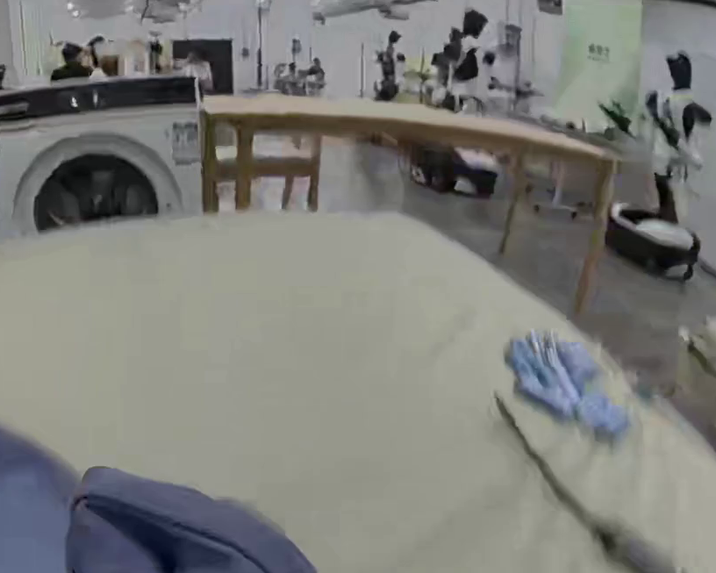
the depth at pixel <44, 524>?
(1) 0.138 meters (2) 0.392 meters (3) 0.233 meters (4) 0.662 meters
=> (3)
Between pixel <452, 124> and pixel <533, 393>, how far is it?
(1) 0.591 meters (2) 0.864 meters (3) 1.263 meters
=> (3)
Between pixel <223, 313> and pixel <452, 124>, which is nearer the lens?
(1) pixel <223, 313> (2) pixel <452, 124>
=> (1)
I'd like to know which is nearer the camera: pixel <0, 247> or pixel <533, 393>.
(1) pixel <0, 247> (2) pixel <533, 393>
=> (2)
